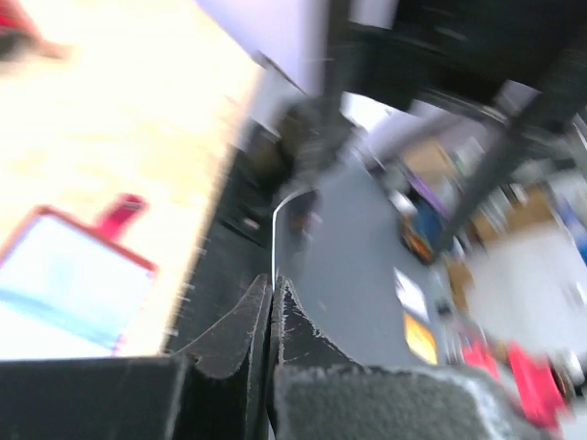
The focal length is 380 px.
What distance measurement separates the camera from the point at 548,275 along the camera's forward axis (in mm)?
2464

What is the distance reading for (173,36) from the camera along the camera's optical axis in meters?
0.512

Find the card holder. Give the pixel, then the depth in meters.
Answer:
(57,276), 0.277 meters

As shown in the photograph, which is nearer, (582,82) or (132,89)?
(582,82)

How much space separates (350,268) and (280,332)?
1.603 feet

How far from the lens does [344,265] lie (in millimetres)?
559

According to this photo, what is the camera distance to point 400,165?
799 millimetres

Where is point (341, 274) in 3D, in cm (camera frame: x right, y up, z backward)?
(6.9, -7.9, -54.2)

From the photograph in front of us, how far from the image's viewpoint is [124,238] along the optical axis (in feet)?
1.087

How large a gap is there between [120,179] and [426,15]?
29.7 cm

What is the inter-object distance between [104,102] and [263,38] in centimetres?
35.8

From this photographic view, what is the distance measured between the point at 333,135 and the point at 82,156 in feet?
0.838

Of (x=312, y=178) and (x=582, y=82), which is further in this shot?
(x=312, y=178)

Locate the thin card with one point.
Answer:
[273, 238]

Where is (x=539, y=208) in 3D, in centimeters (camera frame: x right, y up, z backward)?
(171.4, 8.1, -259.0)

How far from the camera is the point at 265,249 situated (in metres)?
0.450

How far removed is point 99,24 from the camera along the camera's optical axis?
16.57 inches

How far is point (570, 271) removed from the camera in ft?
7.882

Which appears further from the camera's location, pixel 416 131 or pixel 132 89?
pixel 416 131
